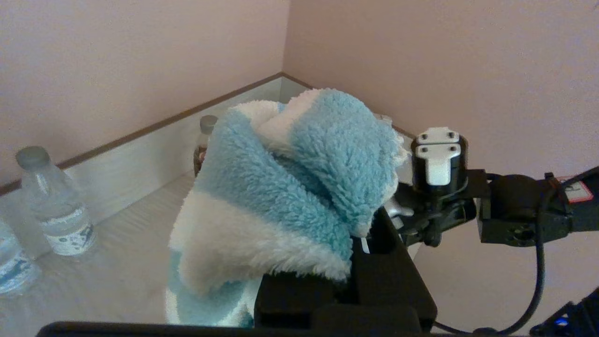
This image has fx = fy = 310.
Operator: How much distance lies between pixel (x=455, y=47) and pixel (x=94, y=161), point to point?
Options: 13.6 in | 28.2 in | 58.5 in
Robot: 28.2 in
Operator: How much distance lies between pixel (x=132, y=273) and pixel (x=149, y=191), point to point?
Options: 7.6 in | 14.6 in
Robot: 7.6 in
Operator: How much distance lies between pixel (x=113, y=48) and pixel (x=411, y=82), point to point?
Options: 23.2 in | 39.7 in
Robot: 23.2 in
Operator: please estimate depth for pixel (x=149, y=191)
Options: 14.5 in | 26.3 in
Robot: 26.3 in
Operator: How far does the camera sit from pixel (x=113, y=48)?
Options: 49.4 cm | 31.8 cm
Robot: 49.4 cm
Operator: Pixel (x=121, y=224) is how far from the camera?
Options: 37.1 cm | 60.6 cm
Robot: 60.6 cm
